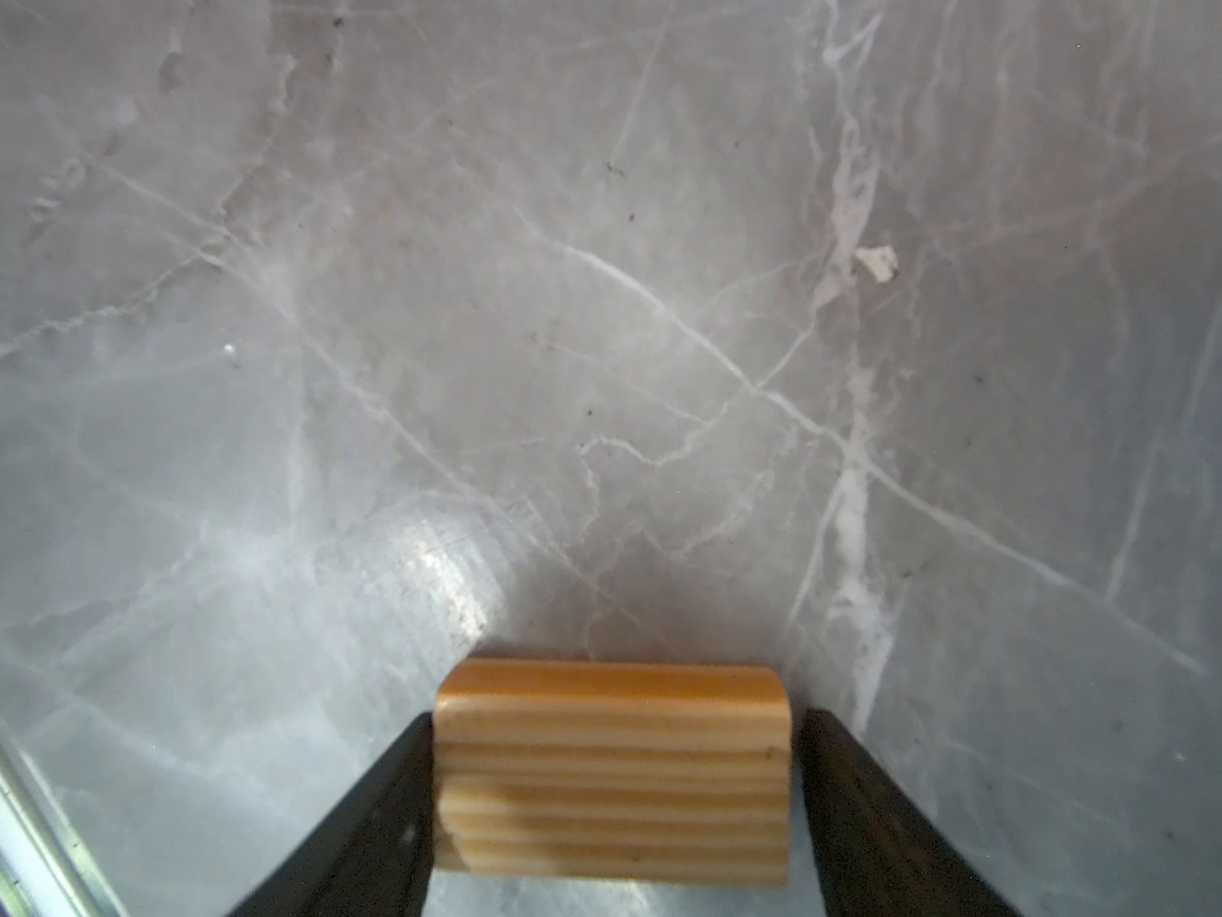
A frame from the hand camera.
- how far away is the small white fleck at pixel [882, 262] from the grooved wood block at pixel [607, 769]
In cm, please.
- Looks like 9.6 centimetres.
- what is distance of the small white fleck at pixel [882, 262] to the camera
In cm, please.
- Looks like 9.5 centimetres.
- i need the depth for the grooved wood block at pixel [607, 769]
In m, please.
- Somewhere near 0.084 metres.
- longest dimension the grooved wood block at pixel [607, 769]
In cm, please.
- That's around 5.8 centimetres.
